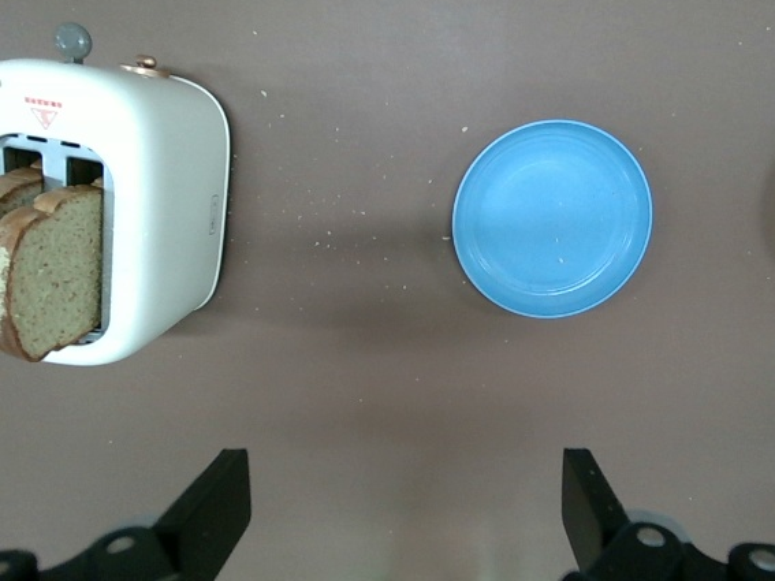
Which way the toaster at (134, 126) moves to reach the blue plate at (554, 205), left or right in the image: right.
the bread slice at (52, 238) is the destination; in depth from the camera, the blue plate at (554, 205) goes closer
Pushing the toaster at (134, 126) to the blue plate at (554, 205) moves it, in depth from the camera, farther
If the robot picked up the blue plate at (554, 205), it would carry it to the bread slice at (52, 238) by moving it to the left in the frame.
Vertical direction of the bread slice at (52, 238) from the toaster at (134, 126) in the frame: down
